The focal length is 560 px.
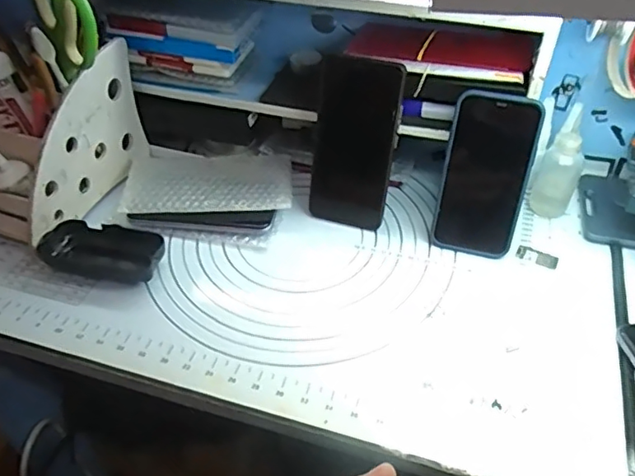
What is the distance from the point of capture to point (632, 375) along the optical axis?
440mm

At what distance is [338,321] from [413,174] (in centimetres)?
21.0

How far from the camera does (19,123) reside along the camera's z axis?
1.667ft

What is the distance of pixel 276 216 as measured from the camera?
1.857 ft

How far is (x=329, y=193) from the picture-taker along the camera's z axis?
1.848 ft

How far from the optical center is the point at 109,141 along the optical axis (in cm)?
57.7

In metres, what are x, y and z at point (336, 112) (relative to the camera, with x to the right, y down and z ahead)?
(0.018, -0.117, 0.525)

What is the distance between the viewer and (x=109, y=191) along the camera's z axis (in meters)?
0.60

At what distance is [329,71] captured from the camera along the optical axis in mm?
511

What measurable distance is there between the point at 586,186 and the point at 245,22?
398 mm

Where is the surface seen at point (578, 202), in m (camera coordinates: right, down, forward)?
(0.272, -0.037, 0.581)

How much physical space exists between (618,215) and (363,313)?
28.5cm

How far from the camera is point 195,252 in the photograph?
54.7 cm

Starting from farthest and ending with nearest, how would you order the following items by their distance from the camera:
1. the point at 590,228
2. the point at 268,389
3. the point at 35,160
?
the point at 590,228, the point at 35,160, the point at 268,389

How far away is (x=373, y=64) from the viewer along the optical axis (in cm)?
50.3

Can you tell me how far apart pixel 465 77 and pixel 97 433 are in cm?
59.9

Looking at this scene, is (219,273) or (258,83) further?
(258,83)

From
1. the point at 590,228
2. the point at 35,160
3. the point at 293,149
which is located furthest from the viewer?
the point at 293,149

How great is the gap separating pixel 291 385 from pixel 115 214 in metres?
0.25

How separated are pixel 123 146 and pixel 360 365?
34.7 cm

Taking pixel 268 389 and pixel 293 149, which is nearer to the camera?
pixel 268 389

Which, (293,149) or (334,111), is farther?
(293,149)

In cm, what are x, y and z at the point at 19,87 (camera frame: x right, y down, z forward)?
(-25.8, -13.0, 48.9)
